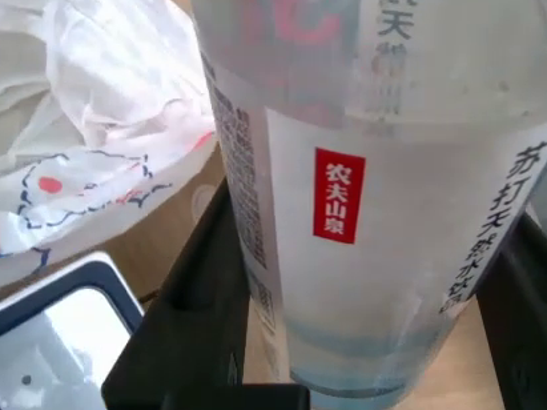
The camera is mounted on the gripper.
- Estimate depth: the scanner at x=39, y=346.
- 0.224m
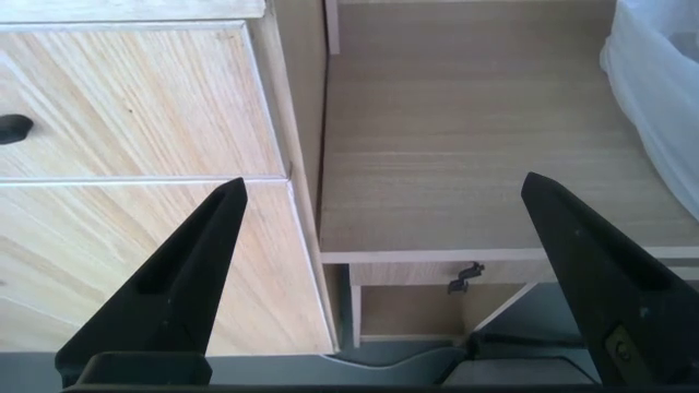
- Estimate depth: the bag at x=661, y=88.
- 0.395m
